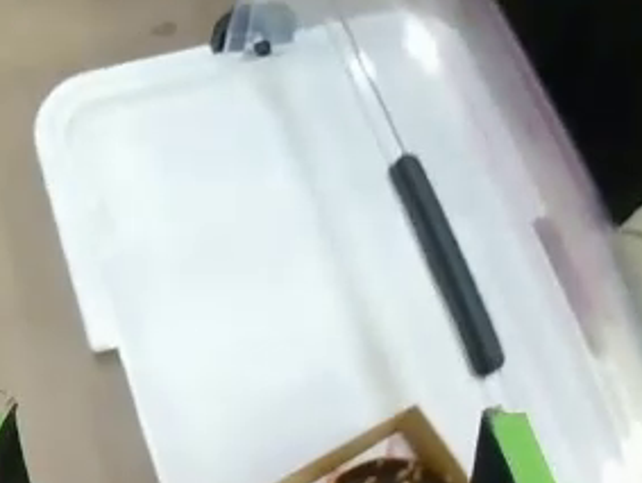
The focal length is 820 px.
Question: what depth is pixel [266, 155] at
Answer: I'd say 53.4 cm.

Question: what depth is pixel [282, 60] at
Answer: I'd say 55.8 cm.

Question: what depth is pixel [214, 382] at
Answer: I'd say 47.4 cm.

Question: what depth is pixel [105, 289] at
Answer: I'd say 46.0 cm.

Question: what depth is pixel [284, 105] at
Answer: I'd say 54.9 cm.

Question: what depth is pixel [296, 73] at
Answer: I'd say 55.9 cm.

